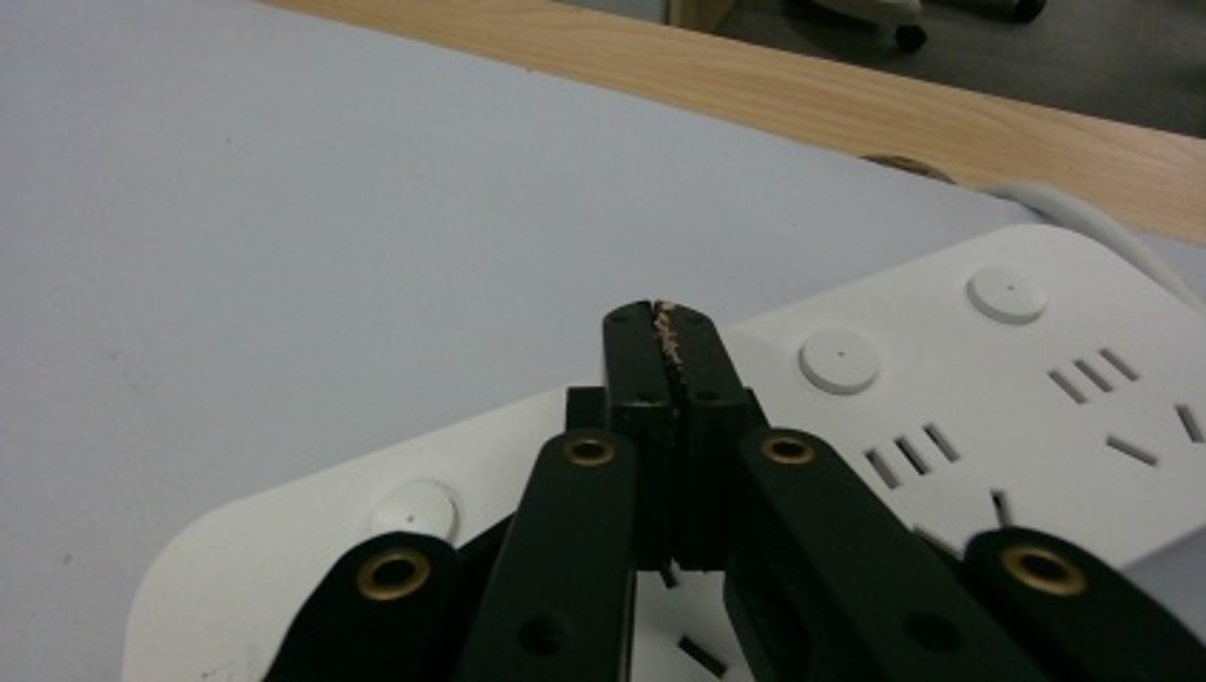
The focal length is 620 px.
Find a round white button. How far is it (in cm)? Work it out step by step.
Position in the image: (840, 362)
Opposite edges: (812, 336), (865, 388)
Size in the image = √((865 - 812)² + (388 - 336)²) = 74 px
Real size ≈ 1.4 cm
Depth = focal length · real size / size in the image = 620 · 1.4 / 74 = 11.7 cm
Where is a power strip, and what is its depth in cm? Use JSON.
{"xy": [994, 373], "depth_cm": 11.7}
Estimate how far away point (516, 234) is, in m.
0.19
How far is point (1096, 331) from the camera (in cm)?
12.2
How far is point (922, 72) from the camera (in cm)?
142.5
